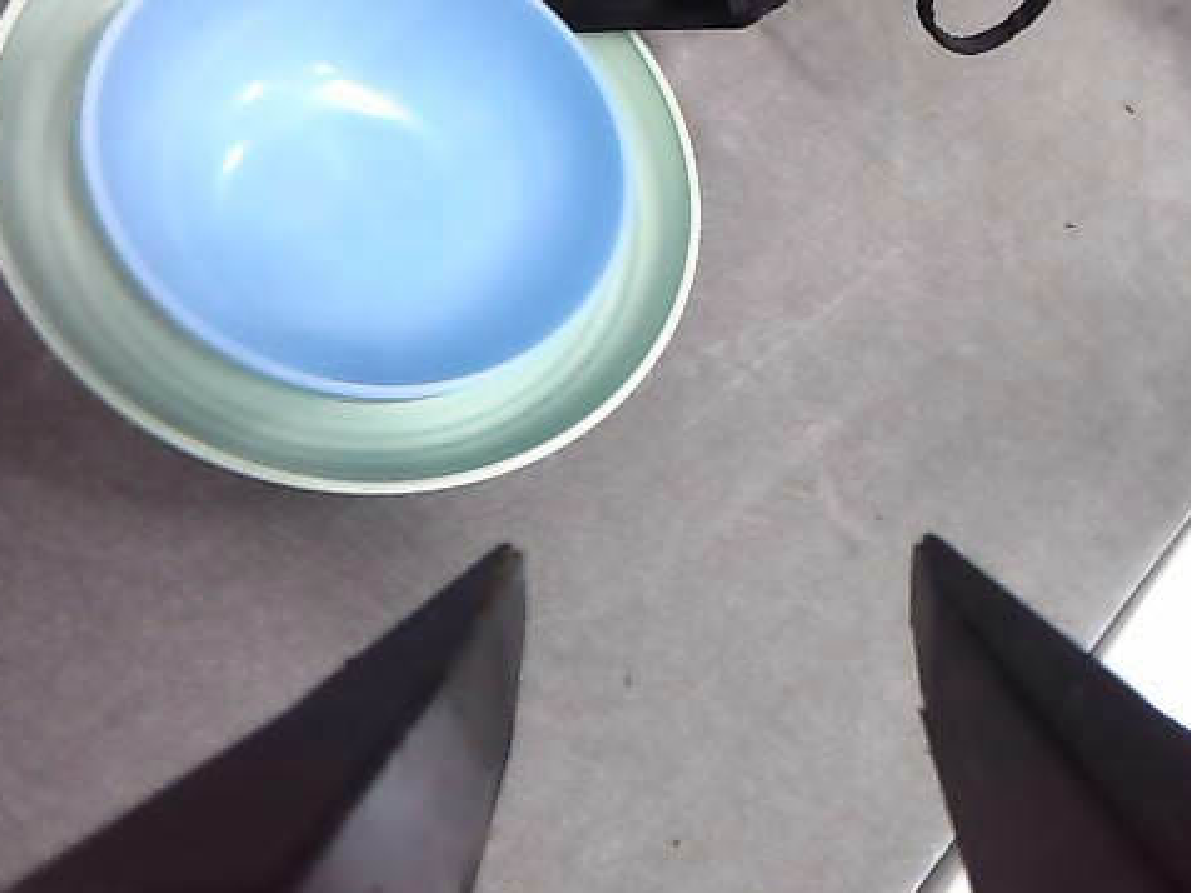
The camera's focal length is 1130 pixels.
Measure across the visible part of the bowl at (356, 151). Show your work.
Real size: about 14.2 cm
Opposite edges: (81, 161), (621, 161)
Size in the image = 621 - 81 = 540 px
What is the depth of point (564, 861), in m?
0.299
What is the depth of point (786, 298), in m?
0.400
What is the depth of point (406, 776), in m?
0.087
